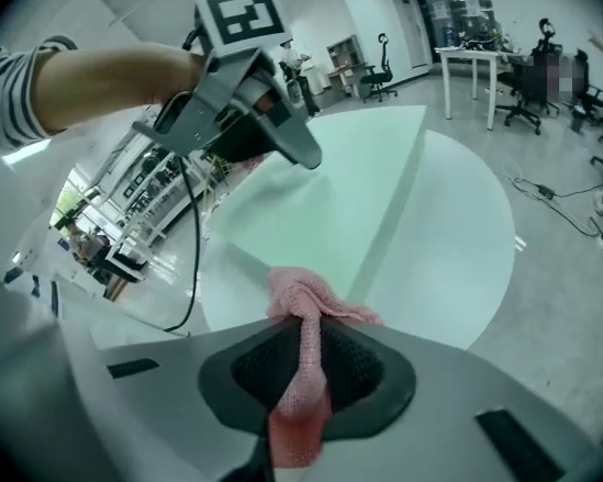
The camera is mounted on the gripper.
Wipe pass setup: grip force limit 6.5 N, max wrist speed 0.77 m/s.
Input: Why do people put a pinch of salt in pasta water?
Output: It seasons the pasta as it cooks.
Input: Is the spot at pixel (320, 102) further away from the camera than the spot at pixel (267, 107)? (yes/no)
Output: yes
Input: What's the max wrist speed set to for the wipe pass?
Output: The max wrist speed is set to 0.77 m/s.
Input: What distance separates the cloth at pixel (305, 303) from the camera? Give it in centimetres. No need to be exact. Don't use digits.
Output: ten centimetres
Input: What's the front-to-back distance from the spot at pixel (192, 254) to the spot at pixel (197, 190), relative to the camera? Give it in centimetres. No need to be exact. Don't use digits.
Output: one hundred six centimetres
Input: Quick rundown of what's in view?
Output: A pink cloth in a gripper, a second gripper held by someone in a striped sleeve, a pale green slab on a round white table, and office chairs and desks behind.
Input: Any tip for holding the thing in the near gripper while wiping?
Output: Pinch firmly, keep it bunched
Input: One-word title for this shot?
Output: Wiping
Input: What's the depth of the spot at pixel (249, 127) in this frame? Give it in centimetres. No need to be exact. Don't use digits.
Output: sixteen centimetres
